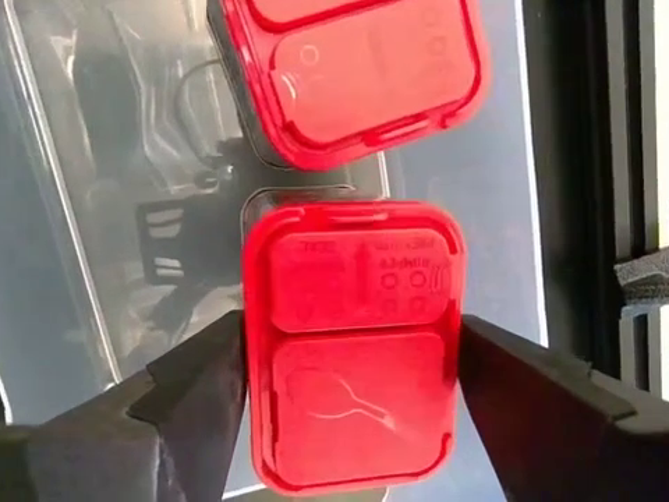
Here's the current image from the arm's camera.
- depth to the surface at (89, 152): 16 cm
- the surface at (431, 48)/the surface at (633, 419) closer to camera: the surface at (633, 419)
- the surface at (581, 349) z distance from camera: 21 cm
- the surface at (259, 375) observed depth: 9 cm
